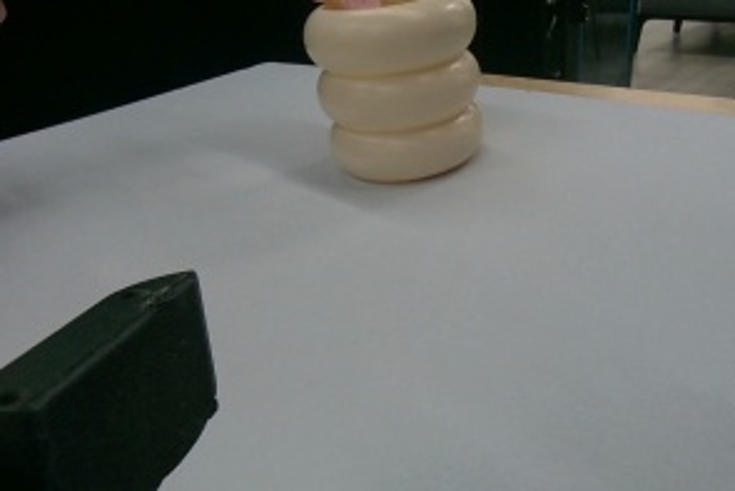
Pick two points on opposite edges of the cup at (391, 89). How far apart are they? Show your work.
True size: about 9.5 cm
Edges: (319, 93), (476, 86)
Apparent size = sqrt((476 - 319)^2 + (93 - 86)^2) = 157 px
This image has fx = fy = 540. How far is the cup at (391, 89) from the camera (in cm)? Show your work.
Distance = focal length * true size / apparent size = 540 * 9.5 / 157 = 32.7 cm
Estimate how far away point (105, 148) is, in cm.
47.5
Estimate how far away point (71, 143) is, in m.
0.50
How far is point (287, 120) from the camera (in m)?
0.48
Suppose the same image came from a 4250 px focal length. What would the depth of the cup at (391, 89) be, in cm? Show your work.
Distance = focal length * true size / apparent size = 4250 * 9.5 / 157 = 257.2 cm
